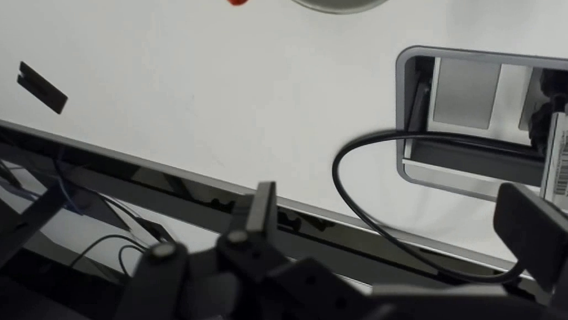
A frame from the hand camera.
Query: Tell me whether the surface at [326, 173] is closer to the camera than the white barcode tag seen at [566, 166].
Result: no
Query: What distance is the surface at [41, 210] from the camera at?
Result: 775 mm
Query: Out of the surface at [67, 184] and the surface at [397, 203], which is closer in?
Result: the surface at [397, 203]
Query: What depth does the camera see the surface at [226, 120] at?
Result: 462 mm
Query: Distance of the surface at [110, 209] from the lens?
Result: 775 mm
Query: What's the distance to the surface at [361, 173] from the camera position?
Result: 420 mm
